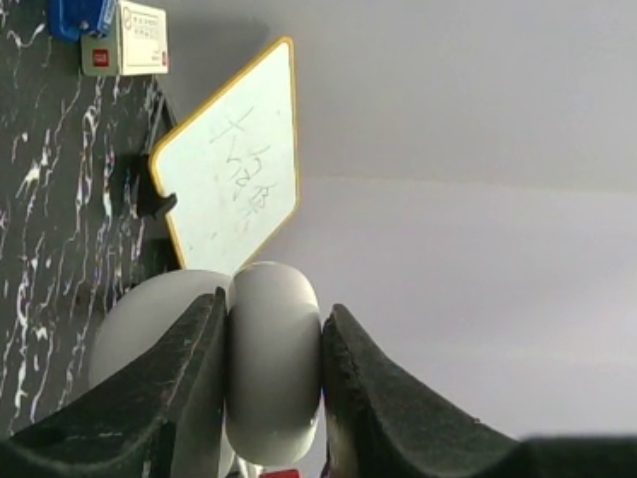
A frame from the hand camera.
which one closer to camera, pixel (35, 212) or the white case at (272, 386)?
the white case at (272, 386)
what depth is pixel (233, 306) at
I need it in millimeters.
140 mm
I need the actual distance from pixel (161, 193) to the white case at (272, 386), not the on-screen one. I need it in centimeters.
51.9 cm
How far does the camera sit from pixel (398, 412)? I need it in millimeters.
87 mm
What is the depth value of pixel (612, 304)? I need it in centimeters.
88.2 cm
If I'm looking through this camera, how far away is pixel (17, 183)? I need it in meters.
0.403 m
